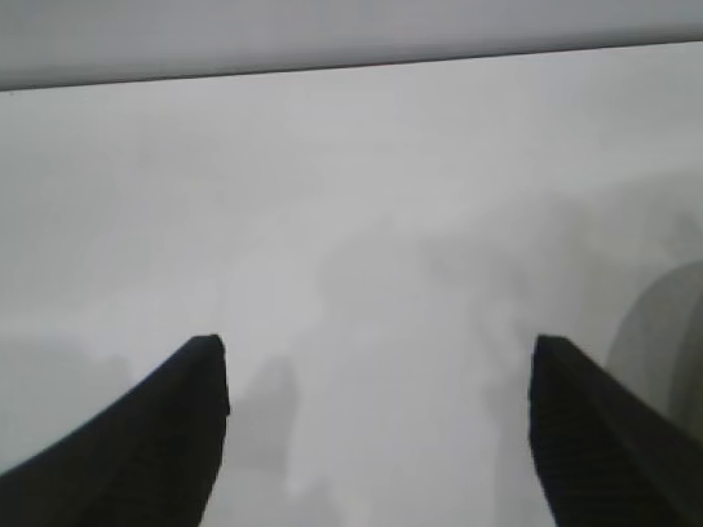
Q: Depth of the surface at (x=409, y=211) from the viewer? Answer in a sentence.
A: Its depth is about 32.2 cm.
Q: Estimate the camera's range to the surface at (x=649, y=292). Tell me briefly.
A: About 35.7 cm.
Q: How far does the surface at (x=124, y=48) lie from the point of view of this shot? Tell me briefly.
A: Around 28.4 cm.
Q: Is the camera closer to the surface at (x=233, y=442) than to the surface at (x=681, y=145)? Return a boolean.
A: True
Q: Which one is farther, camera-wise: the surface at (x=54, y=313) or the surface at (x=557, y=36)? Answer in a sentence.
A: The surface at (x=557, y=36) is the farther one.
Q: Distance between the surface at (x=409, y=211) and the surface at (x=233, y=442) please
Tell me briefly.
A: About 13.3 cm apart.
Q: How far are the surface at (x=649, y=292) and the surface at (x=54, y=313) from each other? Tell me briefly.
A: Close to 29.0 cm.
